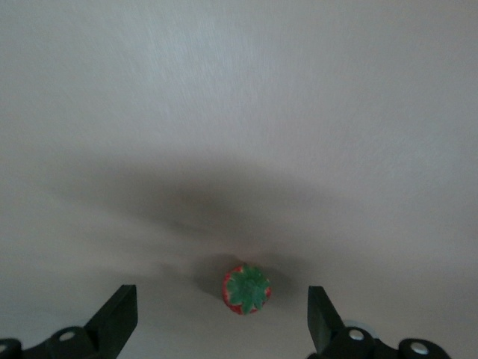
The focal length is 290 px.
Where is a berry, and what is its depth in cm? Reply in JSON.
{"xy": [246, 289], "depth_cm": 18.7}
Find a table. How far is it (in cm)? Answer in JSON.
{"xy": [223, 111], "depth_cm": 18.3}
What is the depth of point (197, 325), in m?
0.209
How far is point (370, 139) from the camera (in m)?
0.197
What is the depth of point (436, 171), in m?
0.208
